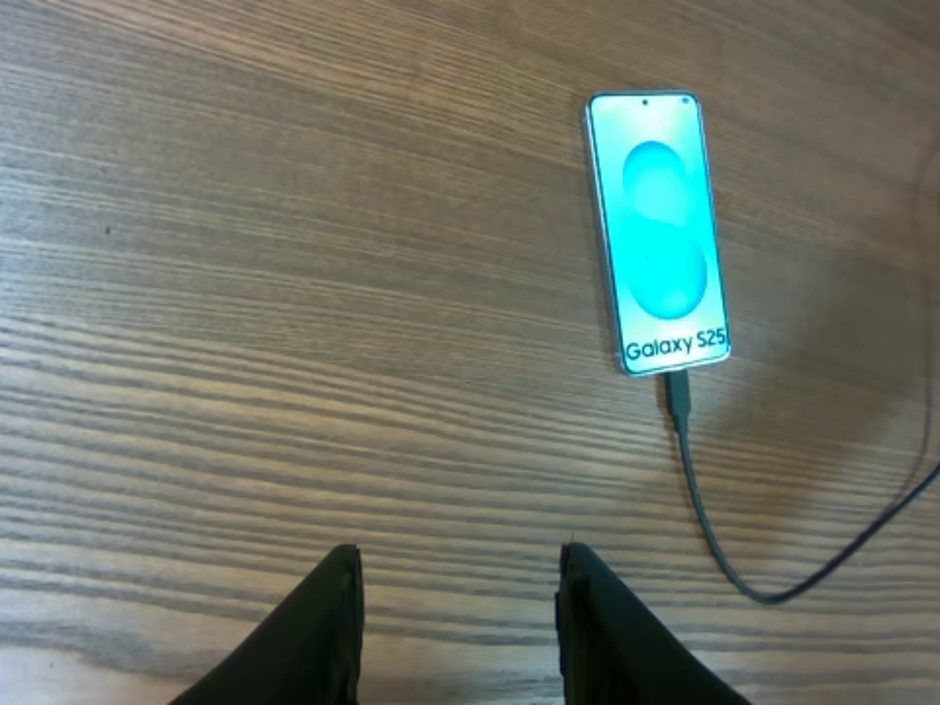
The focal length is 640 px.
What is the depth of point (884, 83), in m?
0.41
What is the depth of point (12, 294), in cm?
24.1
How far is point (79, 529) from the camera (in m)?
0.25
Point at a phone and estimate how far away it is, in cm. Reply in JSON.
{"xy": [647, 128], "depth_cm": 33.1}
